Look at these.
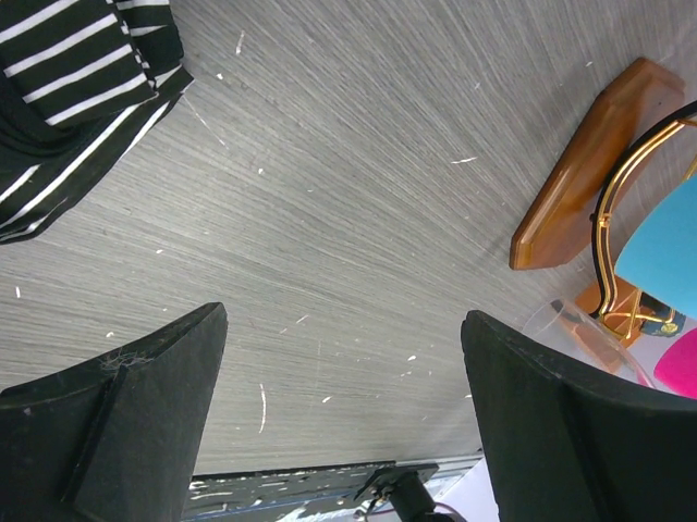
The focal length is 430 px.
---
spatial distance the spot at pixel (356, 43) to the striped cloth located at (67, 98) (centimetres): 13.9
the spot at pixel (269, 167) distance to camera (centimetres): 24.2
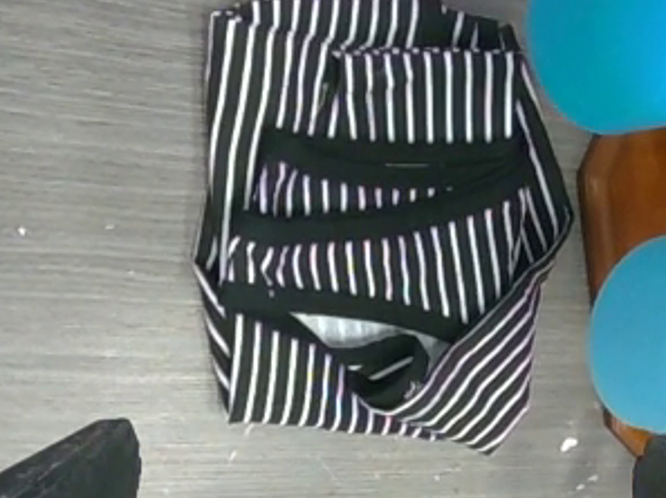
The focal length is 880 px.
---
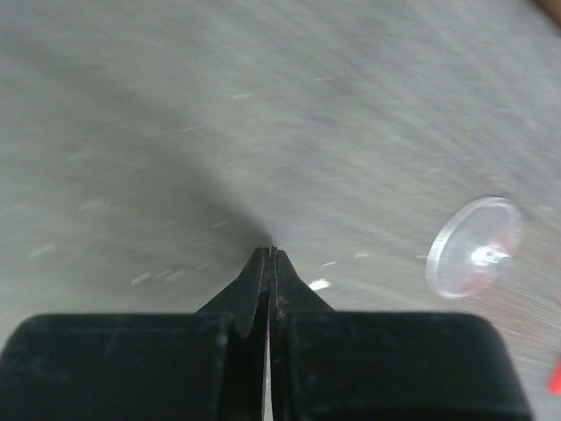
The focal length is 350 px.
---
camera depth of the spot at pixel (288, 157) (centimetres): 13.8
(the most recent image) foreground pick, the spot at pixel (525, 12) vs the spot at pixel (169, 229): spot at pixel (169, 229)
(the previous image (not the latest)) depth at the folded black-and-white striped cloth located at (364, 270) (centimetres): 42.5
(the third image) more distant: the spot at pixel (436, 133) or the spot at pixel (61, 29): spot at pixel (436, 133)
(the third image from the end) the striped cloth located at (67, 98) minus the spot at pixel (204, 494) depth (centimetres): -27.9
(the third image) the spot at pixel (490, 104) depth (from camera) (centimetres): 17.3
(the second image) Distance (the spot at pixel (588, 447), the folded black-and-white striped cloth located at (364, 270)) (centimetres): 17.9
